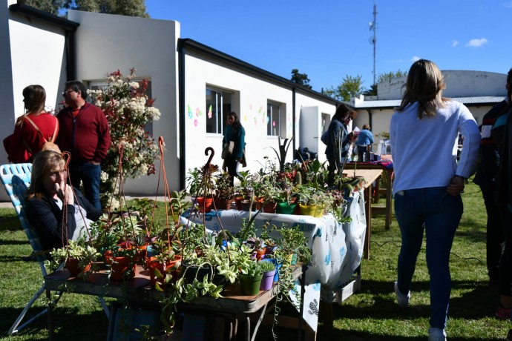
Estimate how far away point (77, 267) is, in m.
1.943
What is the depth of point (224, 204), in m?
3.041
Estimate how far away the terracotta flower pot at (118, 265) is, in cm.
187.6
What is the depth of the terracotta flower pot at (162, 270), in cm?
180.0
